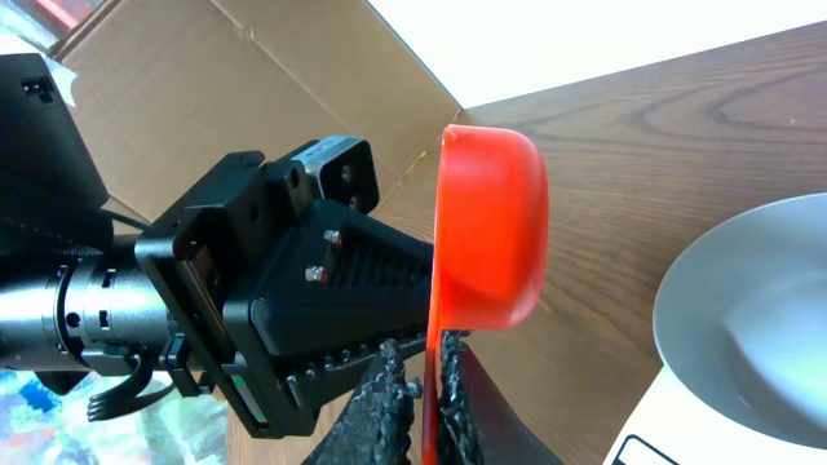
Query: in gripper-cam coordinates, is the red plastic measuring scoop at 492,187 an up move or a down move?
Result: up
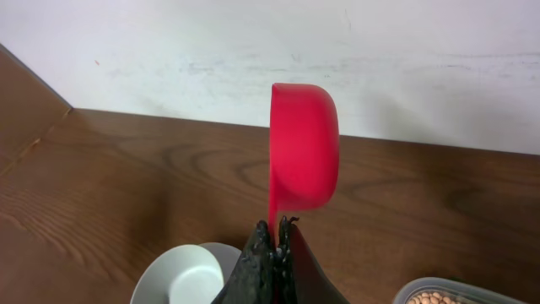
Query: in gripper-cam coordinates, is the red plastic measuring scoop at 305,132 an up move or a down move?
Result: up
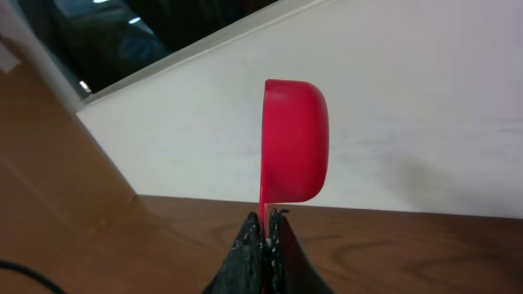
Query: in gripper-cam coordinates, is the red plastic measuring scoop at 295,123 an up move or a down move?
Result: up
